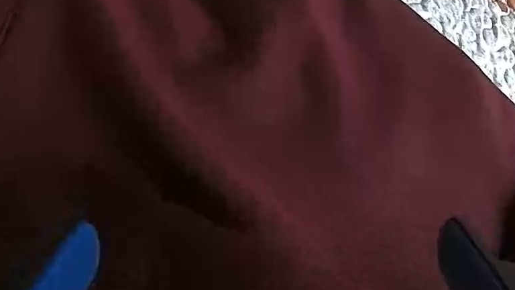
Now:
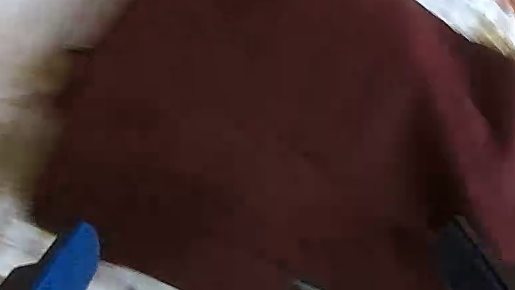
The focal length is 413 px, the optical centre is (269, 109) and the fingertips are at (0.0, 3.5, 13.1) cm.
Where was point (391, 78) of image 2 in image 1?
out of view
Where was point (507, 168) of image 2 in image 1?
[255, 78]
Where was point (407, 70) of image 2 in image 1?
out of view
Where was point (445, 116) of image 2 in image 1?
[117, 16]
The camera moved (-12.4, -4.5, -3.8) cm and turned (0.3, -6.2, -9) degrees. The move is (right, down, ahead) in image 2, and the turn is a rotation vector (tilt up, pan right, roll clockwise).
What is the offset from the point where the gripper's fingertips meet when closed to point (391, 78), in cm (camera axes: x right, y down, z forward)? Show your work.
Match in image 1: out of view, so can't triangulate
Depth by eye ≈ 18.9 cm
Right of the camera ≈ 5.8 cm
Down from the camera ≈ -1.5 cm
Offset = (right, down, depth) - fingertips = (5.8, -1.5, 18.9) - (0.0, 3.5, 13.1) = (5.8, -5.0, 5.8) cm
Between the fingers? no
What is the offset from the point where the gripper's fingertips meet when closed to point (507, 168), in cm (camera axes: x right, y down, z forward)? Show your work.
Match in image 1: (255, 78)
Lens distortion: too large to triangulate
Depth by eye ≈ 20.7 cm
Right of the camera ≈ 13.8 cm
Down from the camera ≈ 3.4 cm
Offset = (right, down, depth) - fingertips = (13.8, 3.4, 20.7) - (0.0, 3.5, 13.1) = (13.8, -0.1, 7.6) cm
Between the fingers? no
